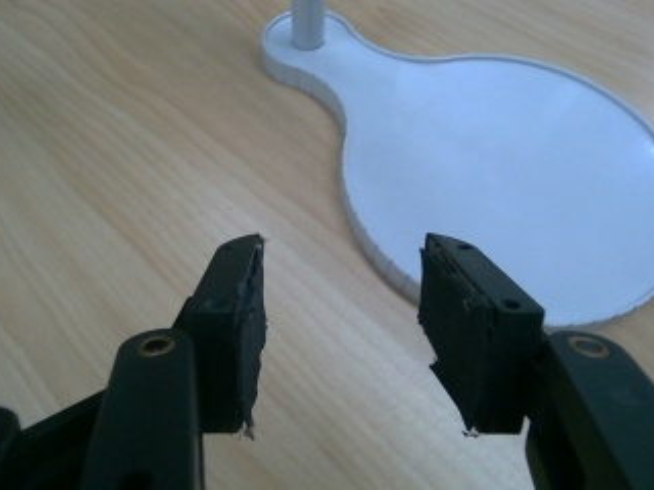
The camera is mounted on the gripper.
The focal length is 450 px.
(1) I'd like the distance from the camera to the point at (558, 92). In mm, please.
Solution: 259 millimeters, roughly.
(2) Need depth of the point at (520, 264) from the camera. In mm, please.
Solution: Roughly 203 millimeters from the viewpoint.
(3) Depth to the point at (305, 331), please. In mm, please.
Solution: It's 199 millimeters away.
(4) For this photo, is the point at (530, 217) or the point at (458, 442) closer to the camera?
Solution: The point at (458, 442) is closer to the camera.
